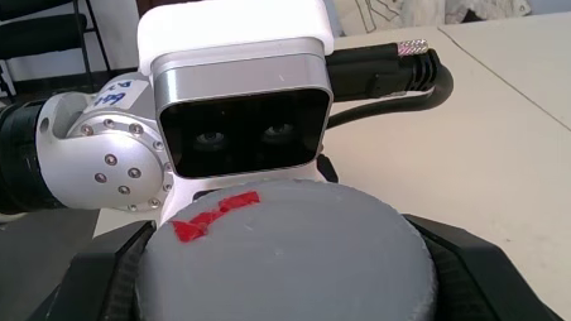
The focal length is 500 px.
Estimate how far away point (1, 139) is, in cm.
23.1
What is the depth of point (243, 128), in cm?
12.3
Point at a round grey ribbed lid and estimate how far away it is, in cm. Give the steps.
Position in the image: (287, 317)
Edges: (139, 303), (433, 303)
Span in the image = 433 − 139 = 294 px
True span ≈ 4.4 cm
Distance = focal length × true span ÷ span in the image = 500 × 4.4 ÷ 294 = 7.5 cm
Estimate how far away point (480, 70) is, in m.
0.55
